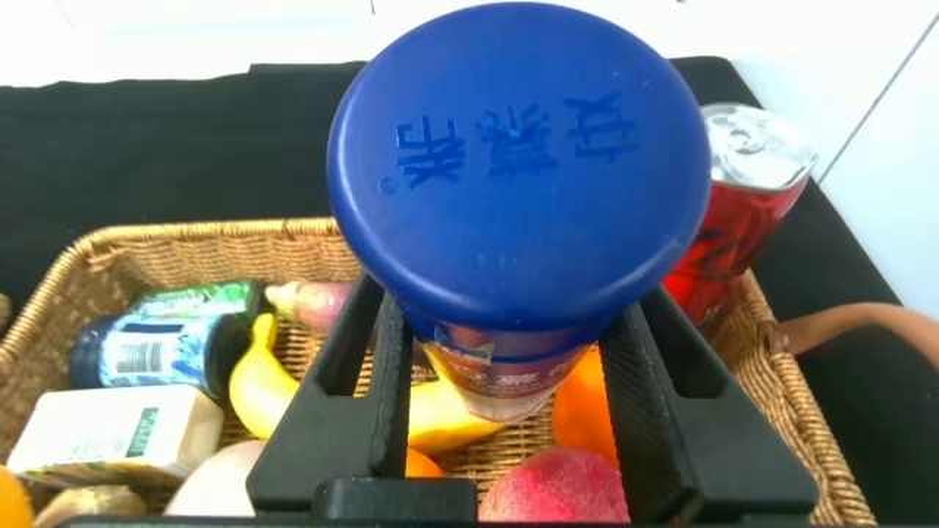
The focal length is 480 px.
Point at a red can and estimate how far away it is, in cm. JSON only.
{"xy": [765, 156], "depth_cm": 19.2}
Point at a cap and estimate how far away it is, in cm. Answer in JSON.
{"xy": [520, 159], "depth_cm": 6.6}
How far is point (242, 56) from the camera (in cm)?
59.1
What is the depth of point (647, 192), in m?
0.064
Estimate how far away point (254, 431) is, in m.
0.257
